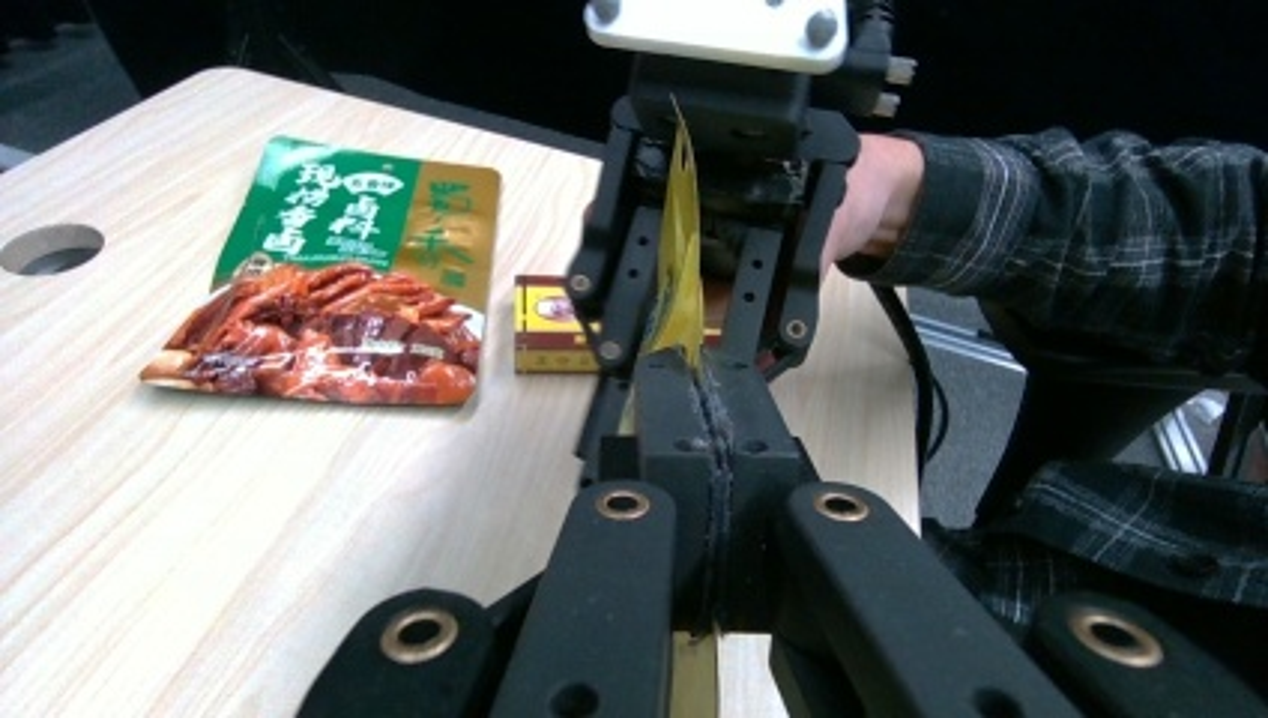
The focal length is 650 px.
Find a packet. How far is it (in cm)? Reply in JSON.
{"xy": [342, 312], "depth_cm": 36.1}
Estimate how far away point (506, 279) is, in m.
0.42
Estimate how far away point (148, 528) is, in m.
0.28
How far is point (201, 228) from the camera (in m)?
0.41
